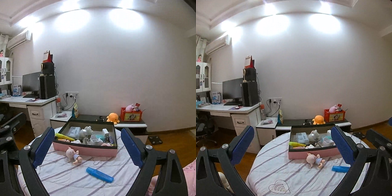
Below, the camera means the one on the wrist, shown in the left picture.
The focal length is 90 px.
Query: How far do you reckon the spot at (7, 120) is from the pig doll located at (74, 156)?
Result: The 3D distance between the spot at (7, 120) and the pig doll located at (74, 156) comes to 182.5 cm.
Query: whether the yellow highlighter located at (64, 136) is farther from the viewer than the pig doll located at (74, 156)
Write 1 for yes and 0 for no.
Result: 1
Query: How far is the blue highlighter located at (99, 174) from the spot at (129, 38)?
Result: The distance of the blue highlighter located at (99, 174) from the spot at (129, 38) is about 180.9 cm.
Query: Measure the spot at (11, 80) to the yellow highlighter located at (64, 136), straight line.
Result: The direct distance between the spot at (11, 80) and the yellow highlighter located at (64, 136) works out to 244.6 cm.
Query: Which lies at the greater depth: the spot at (116, 80) or the blue highlighter located at (99, 174)?
Result: When the spot at (116, 80) and the blue highlighter located at (99, 174) are compared by camera distance, the farther is the spot at (116, 80).
Query: Tell me how far it is between the spot at (21, 34) and the spot at (116, 80).
Result: The 3D distance between the spot at (21, 34) and the spot at (116, 80) comes to 233.3 cm.
